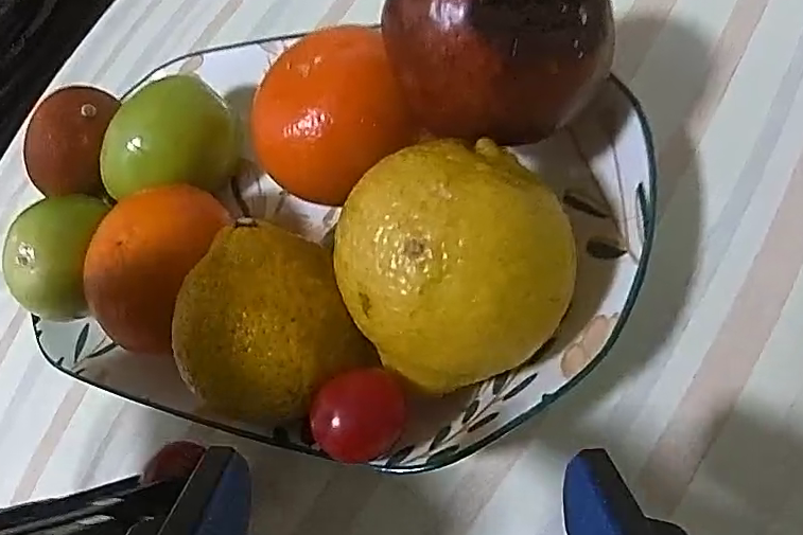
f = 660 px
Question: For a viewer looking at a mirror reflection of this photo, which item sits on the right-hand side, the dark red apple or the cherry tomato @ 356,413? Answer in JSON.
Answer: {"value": "the cherry tomato"}

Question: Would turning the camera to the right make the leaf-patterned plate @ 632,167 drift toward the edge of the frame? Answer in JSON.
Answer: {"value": "no"}

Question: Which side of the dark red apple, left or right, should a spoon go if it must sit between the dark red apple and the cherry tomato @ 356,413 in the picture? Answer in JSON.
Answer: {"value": "left"}

